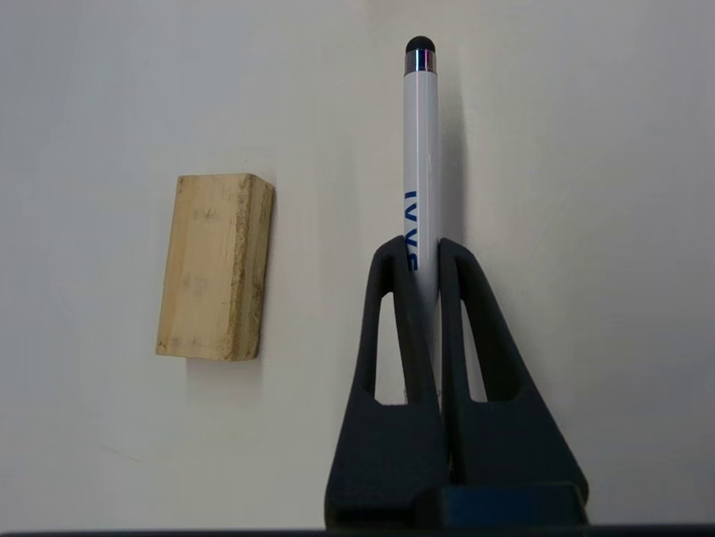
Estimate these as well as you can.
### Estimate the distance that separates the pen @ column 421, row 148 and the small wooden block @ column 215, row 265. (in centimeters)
About 7.4cm apart.

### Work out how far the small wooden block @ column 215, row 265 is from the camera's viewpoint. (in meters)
The depth is 0.148m.

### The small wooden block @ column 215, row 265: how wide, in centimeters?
It's about 3.1cm across.

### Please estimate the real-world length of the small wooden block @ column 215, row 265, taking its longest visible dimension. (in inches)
About 2.3in, I think.

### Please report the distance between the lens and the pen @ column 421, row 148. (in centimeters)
11.8cm, roughly.

